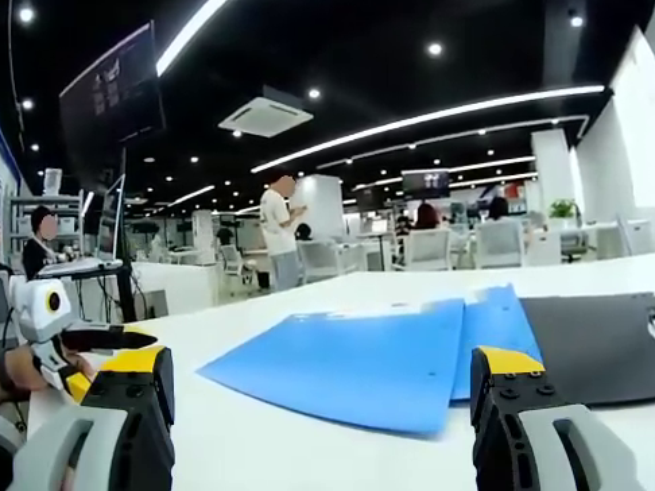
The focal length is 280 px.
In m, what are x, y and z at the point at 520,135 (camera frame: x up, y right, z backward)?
(2.181, 4.046, -4.601)

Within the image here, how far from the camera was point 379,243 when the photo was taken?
153.28 inches

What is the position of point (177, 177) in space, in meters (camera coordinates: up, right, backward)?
(1.232, -2.792, -4.670)

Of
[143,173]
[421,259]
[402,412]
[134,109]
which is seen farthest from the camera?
[143,173]

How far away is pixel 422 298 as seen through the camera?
0.648 m

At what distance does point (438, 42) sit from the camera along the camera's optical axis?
2.321m

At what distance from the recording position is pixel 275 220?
8.275 ft

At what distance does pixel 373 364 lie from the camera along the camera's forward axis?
0.299 metres

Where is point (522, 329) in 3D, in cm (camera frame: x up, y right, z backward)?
(-10.4, 23.0, -27.1)

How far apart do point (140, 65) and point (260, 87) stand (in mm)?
2789

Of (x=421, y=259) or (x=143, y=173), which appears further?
(x=143, y=173)

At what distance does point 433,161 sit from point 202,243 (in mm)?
4592

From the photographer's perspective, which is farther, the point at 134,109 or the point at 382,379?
the point at 134,109

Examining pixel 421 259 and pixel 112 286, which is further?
pixel 421 259

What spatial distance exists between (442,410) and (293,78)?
3470 mm

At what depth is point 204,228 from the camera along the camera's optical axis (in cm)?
462.6

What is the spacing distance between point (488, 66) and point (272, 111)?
286.6 cm

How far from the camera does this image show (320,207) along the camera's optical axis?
5.113 metres

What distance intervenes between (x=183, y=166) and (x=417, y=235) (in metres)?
4.264

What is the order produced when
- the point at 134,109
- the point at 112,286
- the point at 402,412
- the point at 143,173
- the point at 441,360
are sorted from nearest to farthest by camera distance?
the point at 402,412, the point at 441,360, the point at 134,109, the point at 112,286, the point at 143,173

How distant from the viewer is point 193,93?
280.0cm

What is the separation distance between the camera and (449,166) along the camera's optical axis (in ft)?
16.800

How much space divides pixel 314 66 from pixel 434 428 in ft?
10.954
